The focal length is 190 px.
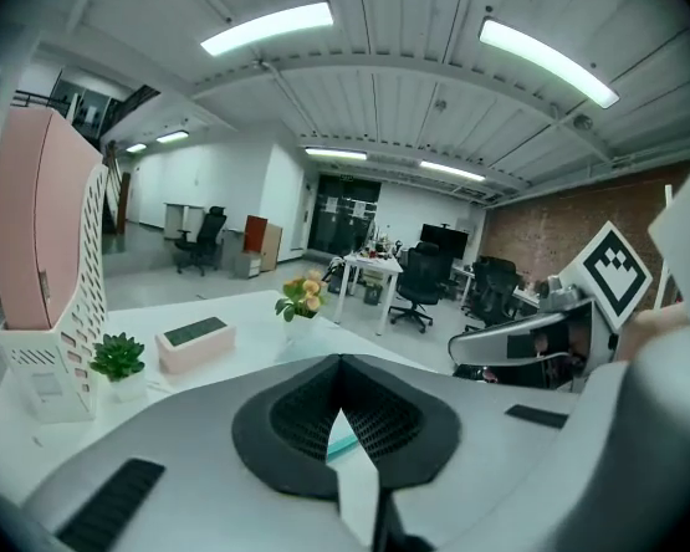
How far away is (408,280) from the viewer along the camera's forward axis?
2.511 metres

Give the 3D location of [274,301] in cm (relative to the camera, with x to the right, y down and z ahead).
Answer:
(-22.2, 8.2, 56.6)

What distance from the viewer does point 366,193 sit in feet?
14.922

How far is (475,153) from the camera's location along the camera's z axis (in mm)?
2401

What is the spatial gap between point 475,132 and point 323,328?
10.384ft

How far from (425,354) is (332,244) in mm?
3714

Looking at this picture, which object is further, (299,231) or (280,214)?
(299,231)

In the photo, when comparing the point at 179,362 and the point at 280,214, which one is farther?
the point at 280,214

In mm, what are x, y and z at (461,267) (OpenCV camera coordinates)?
(2672, -156, 3911)

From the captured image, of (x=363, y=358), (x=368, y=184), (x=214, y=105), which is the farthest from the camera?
(x=368, y=184)

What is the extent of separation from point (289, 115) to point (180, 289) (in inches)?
122.40

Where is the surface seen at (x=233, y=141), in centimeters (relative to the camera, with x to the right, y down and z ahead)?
(-214.3, -256.9, 273.4)

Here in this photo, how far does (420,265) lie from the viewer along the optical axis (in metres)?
2.485

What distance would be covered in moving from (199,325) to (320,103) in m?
3.201

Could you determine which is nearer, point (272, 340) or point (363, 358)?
point (363, 358)

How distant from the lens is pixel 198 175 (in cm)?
290.3

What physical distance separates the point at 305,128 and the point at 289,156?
24.84 inches

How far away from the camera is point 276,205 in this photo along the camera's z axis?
3.349 metres

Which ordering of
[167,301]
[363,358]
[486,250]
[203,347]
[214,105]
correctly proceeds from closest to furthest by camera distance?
[363,358], [203,347], [167,301], [214,105], [486,250]

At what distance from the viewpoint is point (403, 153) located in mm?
2932

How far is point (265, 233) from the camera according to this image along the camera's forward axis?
2.956 metres

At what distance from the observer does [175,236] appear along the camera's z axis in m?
2.697

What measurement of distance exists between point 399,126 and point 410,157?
0.694m
